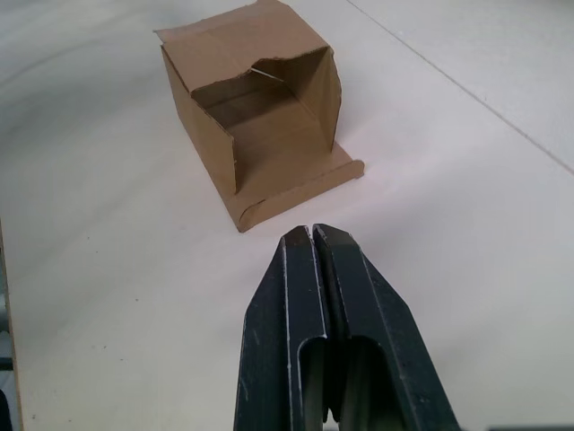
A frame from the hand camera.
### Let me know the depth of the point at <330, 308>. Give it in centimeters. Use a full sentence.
In this image, the depth of the point at <330, 308> is roughly 6.6 centimeters.

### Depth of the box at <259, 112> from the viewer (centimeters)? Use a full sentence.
The camera is separated from the box at <259, 112> by 29.3 centimeters.

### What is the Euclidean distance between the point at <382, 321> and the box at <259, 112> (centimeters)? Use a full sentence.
The actual distance between the point at <382, 321> and the box at <259, 112> is close to 25.6 centimeters.

